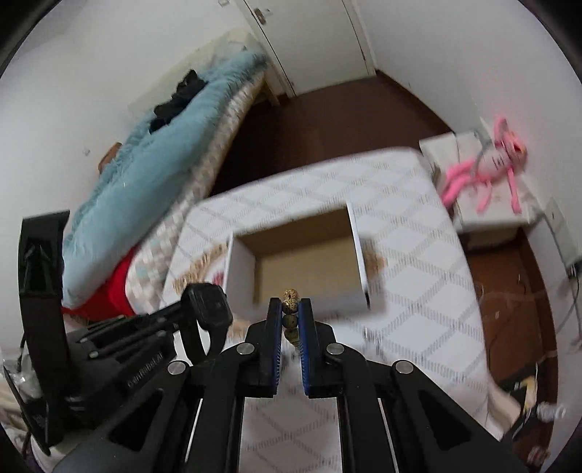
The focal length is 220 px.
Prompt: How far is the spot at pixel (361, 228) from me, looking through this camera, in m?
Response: approximately 0.336 metres

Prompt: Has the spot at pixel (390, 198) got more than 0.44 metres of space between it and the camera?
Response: nope

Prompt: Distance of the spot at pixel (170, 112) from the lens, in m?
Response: approximately 1.163 metres

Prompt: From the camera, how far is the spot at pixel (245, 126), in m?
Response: approximately 1.875 metres

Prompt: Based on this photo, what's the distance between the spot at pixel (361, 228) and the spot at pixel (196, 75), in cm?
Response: approximately 189.4 centimetres

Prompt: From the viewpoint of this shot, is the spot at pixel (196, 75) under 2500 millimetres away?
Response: yep

